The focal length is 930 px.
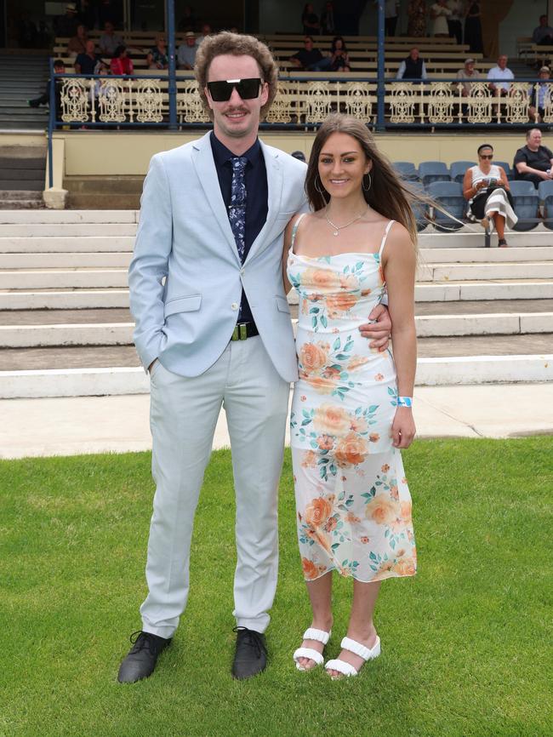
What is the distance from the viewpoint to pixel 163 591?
3340 millimetres

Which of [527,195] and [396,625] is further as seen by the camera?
[527,195]

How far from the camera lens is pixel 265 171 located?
3254 millimetres

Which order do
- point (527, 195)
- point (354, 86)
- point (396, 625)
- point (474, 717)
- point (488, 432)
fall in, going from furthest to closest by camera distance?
point (354, 86), point (527, 195), point (488, 432), point (396, 625), point (474, 717)

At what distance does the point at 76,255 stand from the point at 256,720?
8.34 meters

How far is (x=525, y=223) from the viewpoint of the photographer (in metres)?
12.3

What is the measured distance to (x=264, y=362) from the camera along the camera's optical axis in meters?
3.19

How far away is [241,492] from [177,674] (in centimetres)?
67

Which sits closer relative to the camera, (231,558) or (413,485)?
(231,558)

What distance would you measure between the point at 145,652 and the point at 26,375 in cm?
406

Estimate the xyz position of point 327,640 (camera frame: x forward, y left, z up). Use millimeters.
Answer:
(3396, -189, -996)

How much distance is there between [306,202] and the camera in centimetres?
332

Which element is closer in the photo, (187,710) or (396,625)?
(187,710)

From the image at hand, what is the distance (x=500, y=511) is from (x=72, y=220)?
8.73m

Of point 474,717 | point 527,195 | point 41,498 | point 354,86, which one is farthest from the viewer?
point 354,86

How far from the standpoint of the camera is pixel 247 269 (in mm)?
3168

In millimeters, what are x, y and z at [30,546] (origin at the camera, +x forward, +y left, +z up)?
(4289, 1140, -825)

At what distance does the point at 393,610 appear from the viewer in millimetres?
3721

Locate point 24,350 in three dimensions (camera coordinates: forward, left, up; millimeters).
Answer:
(8211, 2235, 162)

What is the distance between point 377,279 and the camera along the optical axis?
3.05 meters

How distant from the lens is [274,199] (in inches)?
125

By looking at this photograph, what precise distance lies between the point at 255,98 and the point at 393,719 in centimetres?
210

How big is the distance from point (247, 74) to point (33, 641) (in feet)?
7.24
